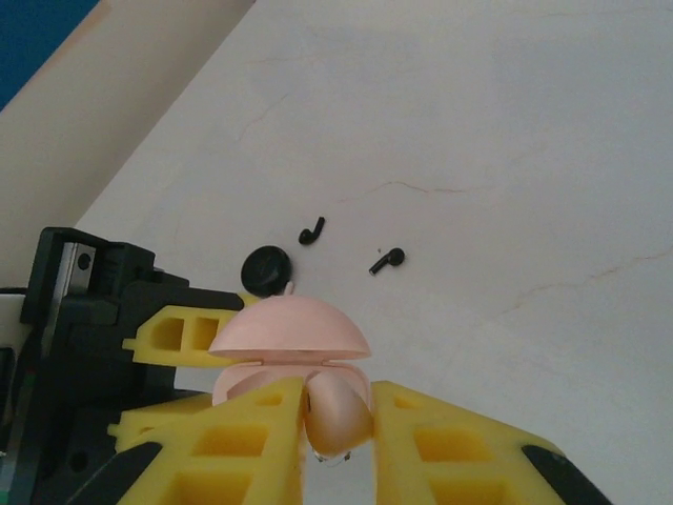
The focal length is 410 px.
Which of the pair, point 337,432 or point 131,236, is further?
point 131,236

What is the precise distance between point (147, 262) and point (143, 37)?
23.34 inches

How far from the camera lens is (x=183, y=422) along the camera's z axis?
0.07 metres

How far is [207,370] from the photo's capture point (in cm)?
36.9

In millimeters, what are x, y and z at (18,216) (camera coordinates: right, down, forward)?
(-446, -49, 577)

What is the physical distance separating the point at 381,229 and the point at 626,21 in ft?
0.92

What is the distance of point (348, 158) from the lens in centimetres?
41.8

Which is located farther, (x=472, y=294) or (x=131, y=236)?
(x=131, y=236)

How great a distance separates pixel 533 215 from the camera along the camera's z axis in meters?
0.31

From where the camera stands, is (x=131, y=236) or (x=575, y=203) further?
(x=131, y=236)

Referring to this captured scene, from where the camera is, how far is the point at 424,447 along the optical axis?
0.07 m

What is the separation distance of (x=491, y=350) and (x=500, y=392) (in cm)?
2.8

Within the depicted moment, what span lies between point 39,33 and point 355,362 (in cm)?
57.9

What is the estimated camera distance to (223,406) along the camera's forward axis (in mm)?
76

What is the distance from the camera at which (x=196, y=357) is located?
13.5 centimetres

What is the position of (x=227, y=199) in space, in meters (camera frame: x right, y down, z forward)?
(-0.119, -0.058, 0.465)

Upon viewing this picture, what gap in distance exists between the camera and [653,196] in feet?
0.93

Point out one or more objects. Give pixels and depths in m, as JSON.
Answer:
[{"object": "table", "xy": [505, 158], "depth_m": 0.345}, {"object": "round black disc", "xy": [266, 269], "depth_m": 0.369}, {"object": "black earbud", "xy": [308, 235], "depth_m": 0.383}]
